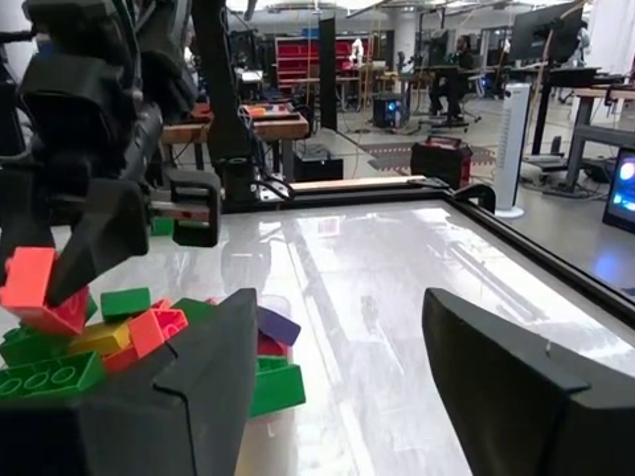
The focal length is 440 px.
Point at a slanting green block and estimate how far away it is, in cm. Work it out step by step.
Location: (127, 303)
Endpoints: (101, 308), (151, 301)
Size in the image = √((151 − 101)² + (308 − 301)²) = 50 px
Physical size ≈ 2.9 cm
Depth = focal length × physical size / size in the image = 440 × 2.9 / 50 = 25.5 cm
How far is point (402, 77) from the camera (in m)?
4.417
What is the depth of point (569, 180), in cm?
321.2
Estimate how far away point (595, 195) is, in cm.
322.6
